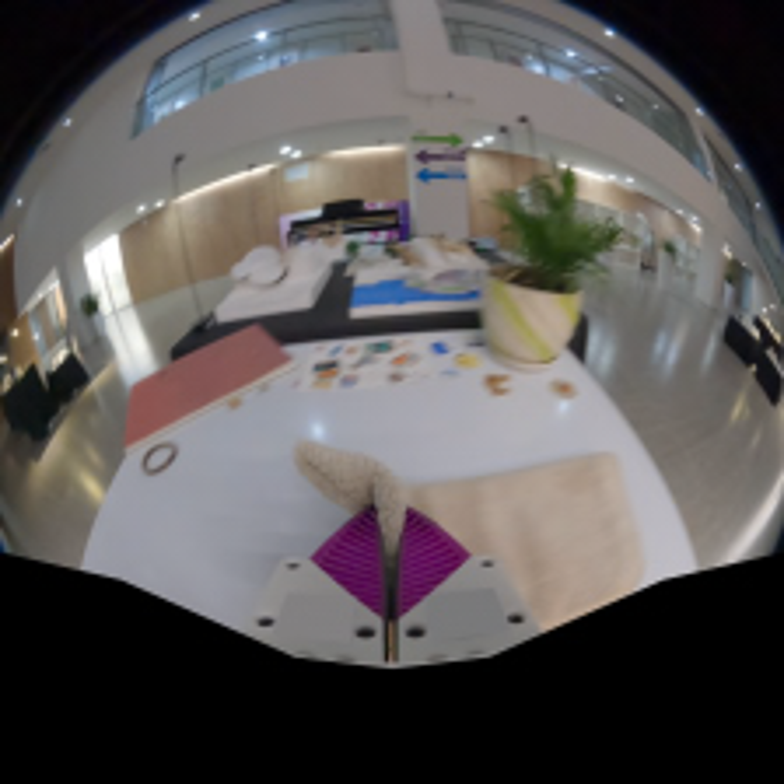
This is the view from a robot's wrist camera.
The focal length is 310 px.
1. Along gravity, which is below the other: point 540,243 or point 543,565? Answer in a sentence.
Of point 540,243 and point 543,565, point 543,565 is lower.
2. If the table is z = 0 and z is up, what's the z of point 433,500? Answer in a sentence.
Relative to the table, the height of point 433,500 is 1.0 inches.
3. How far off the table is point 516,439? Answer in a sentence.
Measured up from the table, point 516,439 is at 0.0 inches.
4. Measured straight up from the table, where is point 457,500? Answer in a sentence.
Relative to the table, the height of point 457,500 is 1.0 inches.
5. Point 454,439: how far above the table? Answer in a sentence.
Point 454,439 is 0.0 inches above the table.
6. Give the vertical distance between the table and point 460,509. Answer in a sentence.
Point 460,509 is 1.0 inches above the table.
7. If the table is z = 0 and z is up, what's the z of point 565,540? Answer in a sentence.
Relative to the table, the height of point 565,540 is 1.1 inches.
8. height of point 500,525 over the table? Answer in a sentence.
Relative to the table, the height of point 500,525 is 1.1 inches.
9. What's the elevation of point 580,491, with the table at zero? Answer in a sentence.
Point 580,491 is 1.0 inches above the table.
